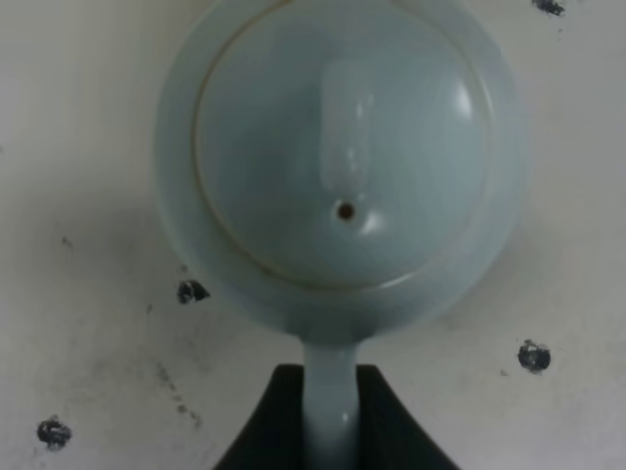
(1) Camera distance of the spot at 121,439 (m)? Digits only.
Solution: 0.197
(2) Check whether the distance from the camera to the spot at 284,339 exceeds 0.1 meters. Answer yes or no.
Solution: Yes.
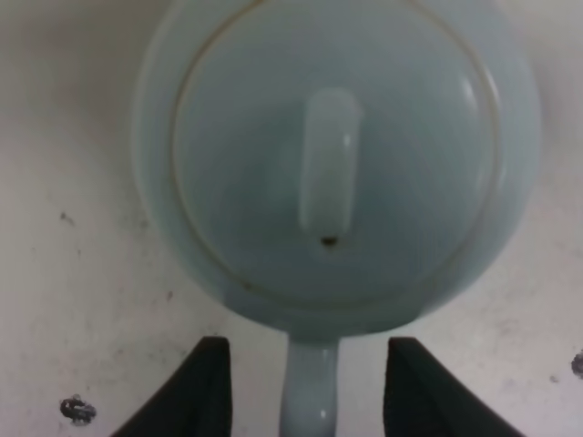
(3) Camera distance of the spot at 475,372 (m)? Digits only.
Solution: 0.168
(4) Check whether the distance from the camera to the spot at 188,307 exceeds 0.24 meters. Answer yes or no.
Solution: No.
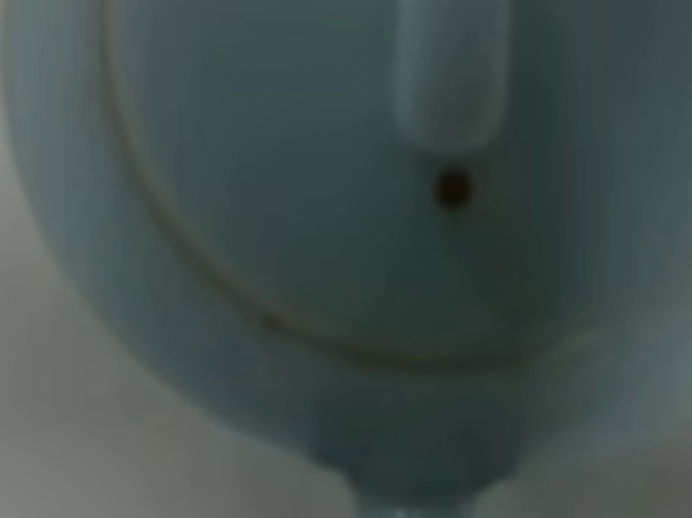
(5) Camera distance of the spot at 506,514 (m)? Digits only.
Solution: 0.233
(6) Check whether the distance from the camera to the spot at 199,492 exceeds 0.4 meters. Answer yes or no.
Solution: No.
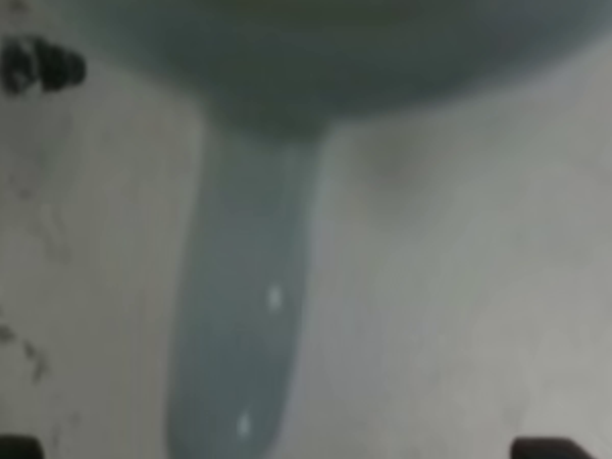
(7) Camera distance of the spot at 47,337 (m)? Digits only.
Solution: 0.172
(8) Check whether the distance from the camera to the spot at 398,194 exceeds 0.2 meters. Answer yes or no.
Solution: No.
